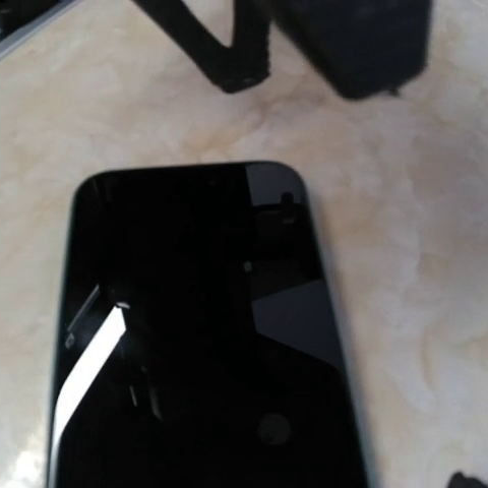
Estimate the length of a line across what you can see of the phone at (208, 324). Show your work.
True size ≈ 6.9 cm
Edges: (59, 324), (336, 324)
Size in the image = 336 - 59 = 277 px
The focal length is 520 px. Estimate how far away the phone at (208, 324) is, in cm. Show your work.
Depth = focal length * true size / size in the image = 520 * 6.9 / 277 = 13.0 cm
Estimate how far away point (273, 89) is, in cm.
20.2
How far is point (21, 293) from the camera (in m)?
0.14
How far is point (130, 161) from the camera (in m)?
0.18
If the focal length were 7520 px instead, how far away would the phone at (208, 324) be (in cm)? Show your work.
Depth = focal length * true size / size in the image = 7520 * 6.9 / 277 = 187.3 cm
